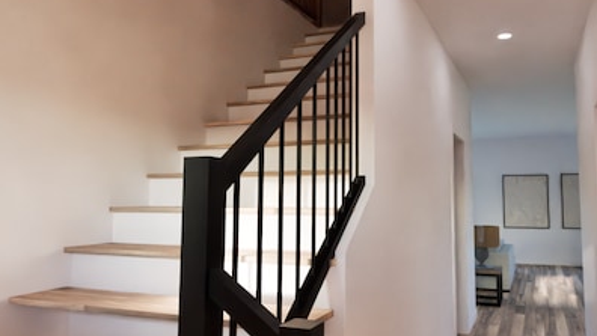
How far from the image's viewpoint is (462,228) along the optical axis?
4965 millimetres

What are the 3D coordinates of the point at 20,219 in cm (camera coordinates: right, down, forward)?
(-107, 20, 204)

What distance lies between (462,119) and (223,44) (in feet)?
8.74

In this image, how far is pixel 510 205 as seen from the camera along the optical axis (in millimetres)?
9606

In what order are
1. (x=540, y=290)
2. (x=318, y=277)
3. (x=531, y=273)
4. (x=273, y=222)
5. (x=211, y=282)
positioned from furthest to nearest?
(x=531, y=273) > (x=540, y=290) > (x=273, y=222) > (x=318, y=277) > (x=211, y=282)

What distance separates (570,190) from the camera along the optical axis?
8996 mm

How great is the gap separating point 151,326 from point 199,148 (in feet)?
3.75

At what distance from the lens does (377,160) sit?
2.23m

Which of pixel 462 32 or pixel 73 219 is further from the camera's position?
pixel 462 32

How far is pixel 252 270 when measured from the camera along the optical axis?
1866 mm

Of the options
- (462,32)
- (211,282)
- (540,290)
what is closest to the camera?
(211,282)

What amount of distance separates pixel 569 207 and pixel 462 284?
5643 millimetres

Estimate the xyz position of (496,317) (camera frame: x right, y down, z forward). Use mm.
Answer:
(2328, 1750, 5478)

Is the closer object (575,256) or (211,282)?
(211,282)

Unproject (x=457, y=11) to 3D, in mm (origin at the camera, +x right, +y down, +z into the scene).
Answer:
(1083, -1067, 3151)

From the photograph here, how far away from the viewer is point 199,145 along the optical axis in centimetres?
295

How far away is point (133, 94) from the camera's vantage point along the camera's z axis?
2.59 m

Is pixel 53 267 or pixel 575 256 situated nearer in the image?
pixel 53 267

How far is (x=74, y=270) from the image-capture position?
221 cm

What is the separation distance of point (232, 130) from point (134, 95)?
601mm

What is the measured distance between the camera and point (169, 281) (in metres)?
1.99

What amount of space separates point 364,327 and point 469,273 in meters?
3.51

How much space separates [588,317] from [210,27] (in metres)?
3.82
